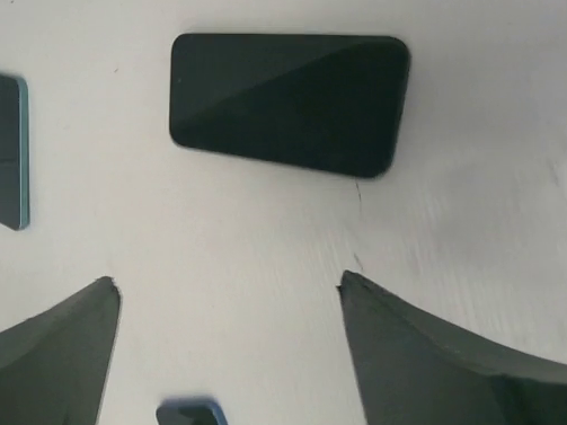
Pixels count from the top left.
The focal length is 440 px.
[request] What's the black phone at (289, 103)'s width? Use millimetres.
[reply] 71 mm.
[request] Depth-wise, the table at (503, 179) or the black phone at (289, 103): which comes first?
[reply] The table.
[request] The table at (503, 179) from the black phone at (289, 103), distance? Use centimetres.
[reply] 11.5 cm.
